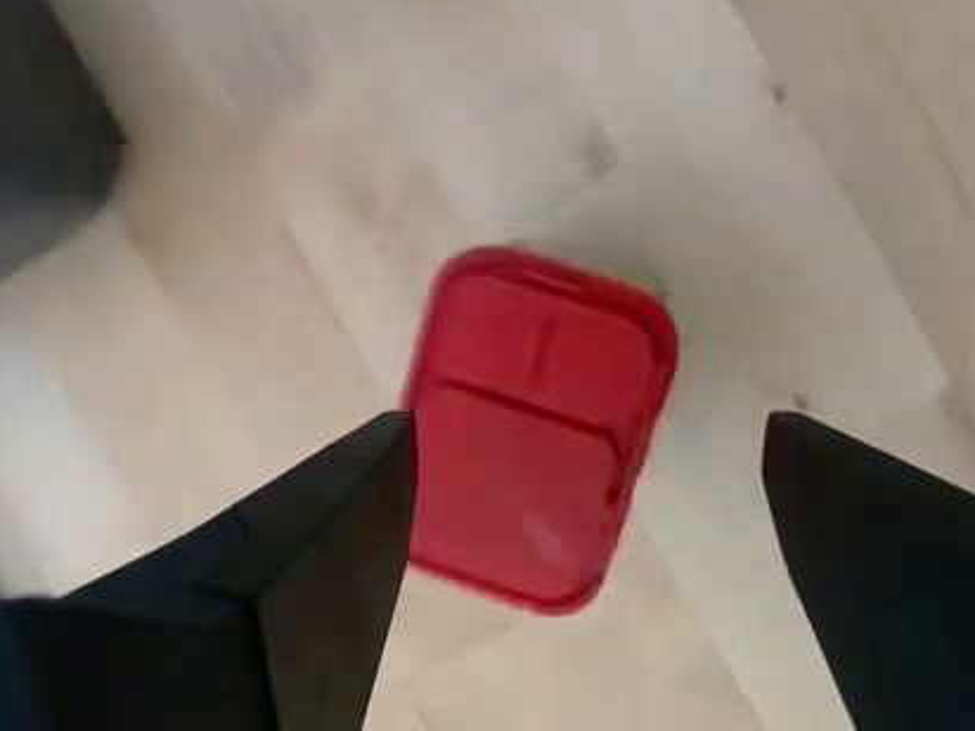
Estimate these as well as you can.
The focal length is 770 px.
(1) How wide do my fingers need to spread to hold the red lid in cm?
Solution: 4.6
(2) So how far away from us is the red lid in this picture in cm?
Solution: 14.1
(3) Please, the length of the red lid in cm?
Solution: 6.4
